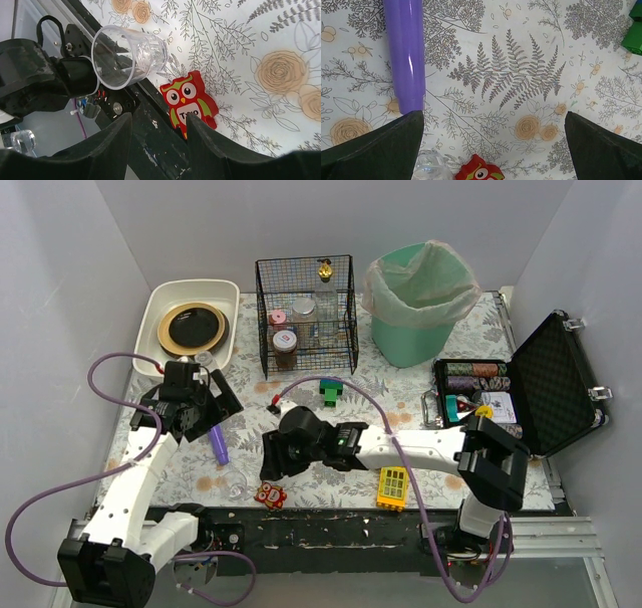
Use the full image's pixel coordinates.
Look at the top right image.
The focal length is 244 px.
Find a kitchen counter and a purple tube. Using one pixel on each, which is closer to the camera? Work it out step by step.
Kitchen counter: at (507, 61), depth ≈ 29.6 cm
Purple tube: at (401, 24), depth ≈ 21.1 cm
Depths: 21.1 < 29.6
Closer: purple tube
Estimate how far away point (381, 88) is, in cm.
25.3
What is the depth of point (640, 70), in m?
0.386
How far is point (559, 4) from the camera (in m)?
0.295
